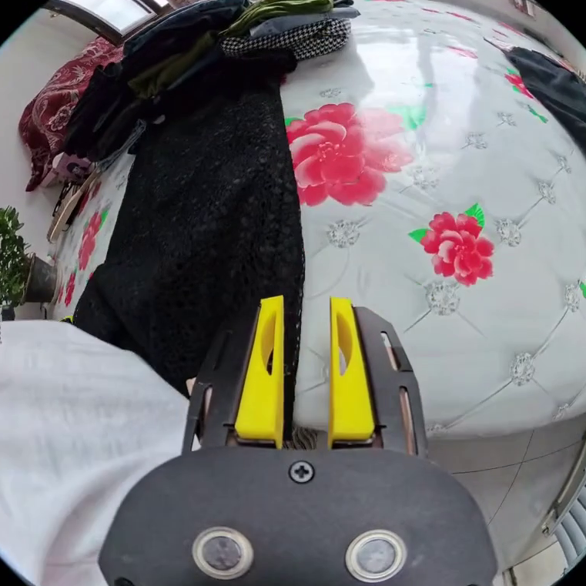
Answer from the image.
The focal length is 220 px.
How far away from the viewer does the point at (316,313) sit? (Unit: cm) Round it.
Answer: ~21 cm.
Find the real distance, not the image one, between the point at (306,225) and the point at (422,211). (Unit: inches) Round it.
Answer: ~5 in.
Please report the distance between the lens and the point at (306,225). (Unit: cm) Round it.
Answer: ~23 cm.
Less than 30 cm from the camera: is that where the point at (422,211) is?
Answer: Yes.
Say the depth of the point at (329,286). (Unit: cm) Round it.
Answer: ~21 cm.
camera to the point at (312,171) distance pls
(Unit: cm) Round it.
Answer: ~24 cm.
